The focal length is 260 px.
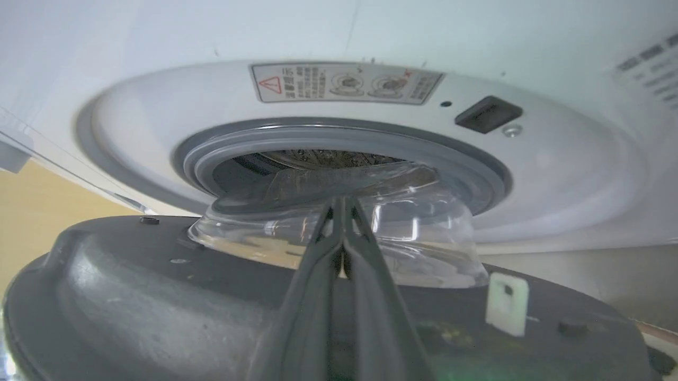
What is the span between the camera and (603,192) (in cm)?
18.6

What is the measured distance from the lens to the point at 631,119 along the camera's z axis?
9.1 cm

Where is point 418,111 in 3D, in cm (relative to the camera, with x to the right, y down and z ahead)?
(3.9, -3.7, 12.7)

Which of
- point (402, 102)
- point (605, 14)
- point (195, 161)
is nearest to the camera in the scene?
point (605, 14)

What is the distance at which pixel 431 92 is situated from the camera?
0.112 meters

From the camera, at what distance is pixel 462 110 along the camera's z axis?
0.405 ft

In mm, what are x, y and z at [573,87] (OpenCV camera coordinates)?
(74, -31, 79)

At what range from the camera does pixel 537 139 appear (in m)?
0.141

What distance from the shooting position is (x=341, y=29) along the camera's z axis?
0.220 ft

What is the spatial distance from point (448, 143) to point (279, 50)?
0.115m

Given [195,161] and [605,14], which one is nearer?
[605,14]

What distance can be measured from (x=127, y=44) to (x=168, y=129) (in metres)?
0.092

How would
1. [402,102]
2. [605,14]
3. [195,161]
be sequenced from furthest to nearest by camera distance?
[195,161] > [402,102] > [605,14]

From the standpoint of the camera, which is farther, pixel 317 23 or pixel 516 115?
pixel 516 115

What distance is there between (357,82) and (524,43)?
0.059 metres

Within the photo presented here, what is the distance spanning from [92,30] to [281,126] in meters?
0.086

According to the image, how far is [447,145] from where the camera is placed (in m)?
0.157

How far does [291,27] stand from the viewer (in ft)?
0.221

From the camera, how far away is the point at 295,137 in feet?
0.504

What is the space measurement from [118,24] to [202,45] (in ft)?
0.079

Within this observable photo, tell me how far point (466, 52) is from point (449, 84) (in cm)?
3.7

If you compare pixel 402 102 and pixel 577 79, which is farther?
pixel 402 102

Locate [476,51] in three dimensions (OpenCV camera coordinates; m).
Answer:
(0.038, -0.037, 0.070)
